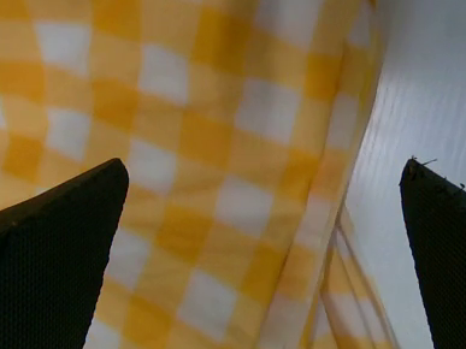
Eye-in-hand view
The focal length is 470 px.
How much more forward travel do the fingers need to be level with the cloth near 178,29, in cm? 7.3 cm
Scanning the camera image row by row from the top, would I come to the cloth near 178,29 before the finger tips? yes
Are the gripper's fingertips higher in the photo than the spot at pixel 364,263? yes
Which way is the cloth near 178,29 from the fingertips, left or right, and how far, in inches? 1.5 in to the left
